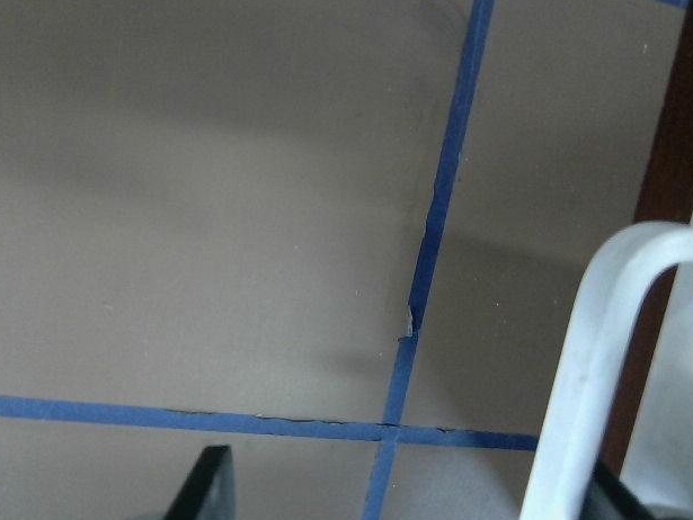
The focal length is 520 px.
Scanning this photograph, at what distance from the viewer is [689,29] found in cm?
25.8

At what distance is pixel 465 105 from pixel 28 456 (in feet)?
0.854

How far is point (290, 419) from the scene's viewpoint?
26.3 centimetres

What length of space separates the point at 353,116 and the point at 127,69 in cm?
9.6

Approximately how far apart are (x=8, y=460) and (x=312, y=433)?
141 millimetres

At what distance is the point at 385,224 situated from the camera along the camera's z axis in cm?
25.0

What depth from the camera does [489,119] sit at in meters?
0.248

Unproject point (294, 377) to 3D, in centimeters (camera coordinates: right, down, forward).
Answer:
(-2.6, 5.8, 25.8)

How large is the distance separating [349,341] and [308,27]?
14.6 centimetres

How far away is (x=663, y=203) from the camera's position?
27.6 centimetres

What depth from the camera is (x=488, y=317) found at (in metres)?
0.272

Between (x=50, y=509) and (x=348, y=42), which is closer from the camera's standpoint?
(x=348, y=42)

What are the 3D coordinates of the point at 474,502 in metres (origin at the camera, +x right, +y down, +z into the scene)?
(0.074, 0.140, 0.298)

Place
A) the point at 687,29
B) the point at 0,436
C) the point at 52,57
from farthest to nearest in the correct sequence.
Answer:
the point at 687,29 → the point at 0,436 → the point at 52,57

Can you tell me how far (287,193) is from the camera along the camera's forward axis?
237 millimetres

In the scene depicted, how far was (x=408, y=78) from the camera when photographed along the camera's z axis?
0.236 metres

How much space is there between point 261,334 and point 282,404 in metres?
0.039

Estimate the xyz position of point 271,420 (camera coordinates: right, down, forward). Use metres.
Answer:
(-0.038, 0.080, 0.261)

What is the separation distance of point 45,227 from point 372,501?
0.696 ft

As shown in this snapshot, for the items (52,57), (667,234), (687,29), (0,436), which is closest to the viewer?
(667,234)

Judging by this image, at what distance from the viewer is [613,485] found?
11.8 centimetres

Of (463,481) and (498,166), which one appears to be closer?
(498,166)

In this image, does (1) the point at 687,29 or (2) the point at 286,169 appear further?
(1) the point at 687,29
